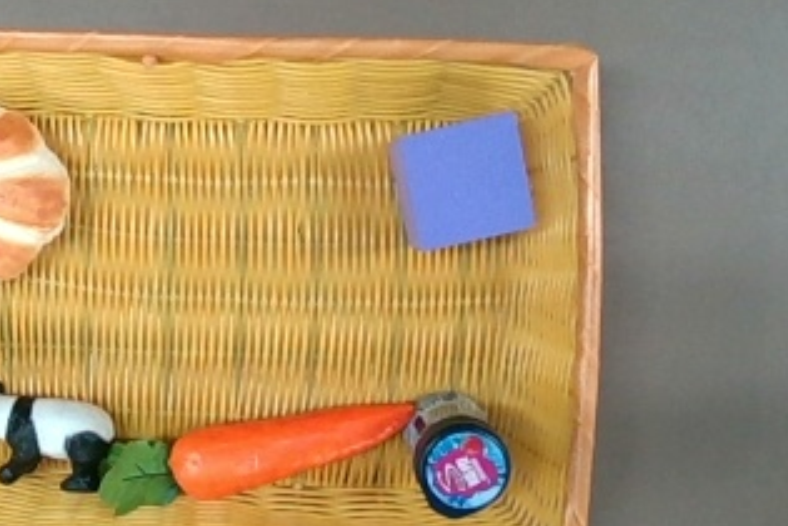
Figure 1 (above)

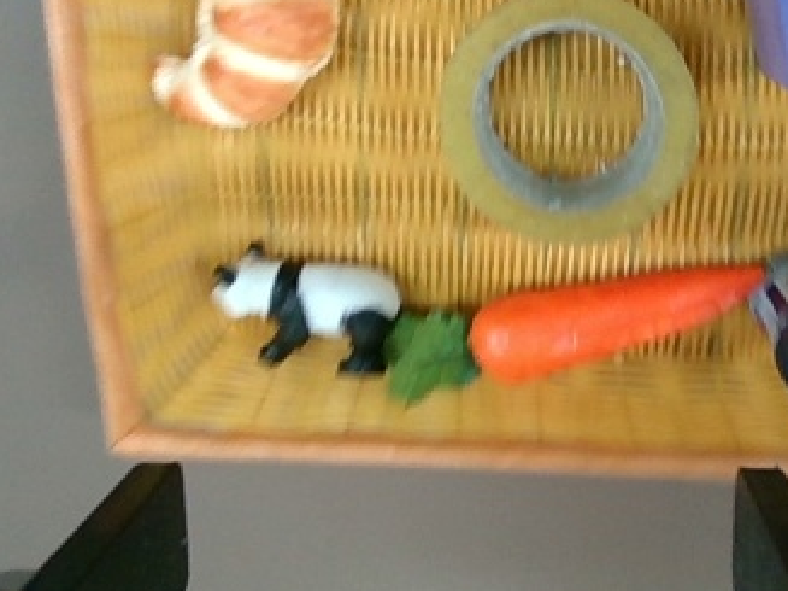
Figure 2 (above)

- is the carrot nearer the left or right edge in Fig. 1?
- left
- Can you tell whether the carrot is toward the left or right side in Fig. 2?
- right
